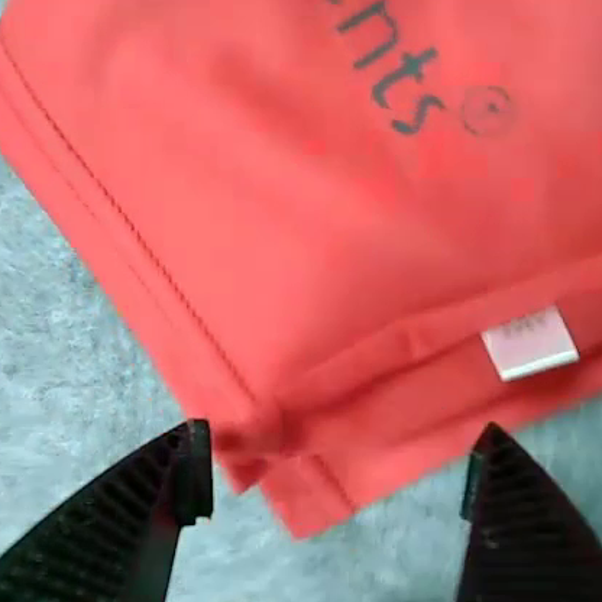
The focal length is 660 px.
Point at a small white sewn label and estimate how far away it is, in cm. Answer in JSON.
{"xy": [530, 345], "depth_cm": 14.8}
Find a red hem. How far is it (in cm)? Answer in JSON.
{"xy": [288, 492], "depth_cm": 17.2}
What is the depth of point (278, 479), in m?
0.17
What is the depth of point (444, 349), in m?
0.15
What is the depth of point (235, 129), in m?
0.15
